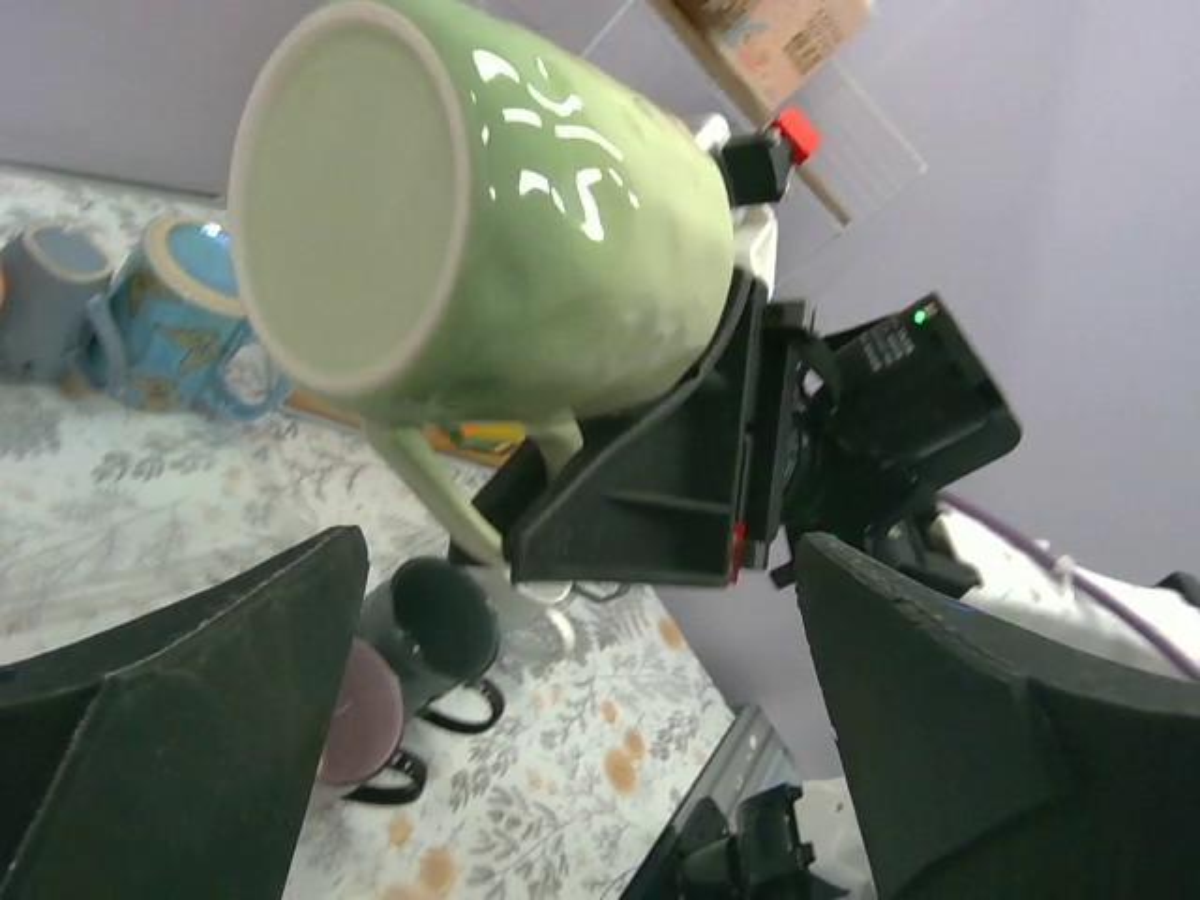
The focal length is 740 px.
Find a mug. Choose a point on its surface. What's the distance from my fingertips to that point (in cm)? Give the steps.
Where the fingertips would meet: at (578, 545), depth ≈ 14.9 cm
Mug: at (480, 235), depth ≈ 11.9 cm
Forward = object depth - fingertip depth = 11.9 - 14.9 = -3.0 cm
Right of the fingertips ≈ -1.6 cm
Down from the fingertips ≈ -5.4 cm
Total distance = sqrt(forward^2 + right^2 + down^2) = sqrt((-3.0)^2 + (-1.6)^2 + (-5.4)^2) = 6.4 cm
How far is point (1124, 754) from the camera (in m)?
0.06
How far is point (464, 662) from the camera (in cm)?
51.4
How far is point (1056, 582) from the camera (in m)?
0.36
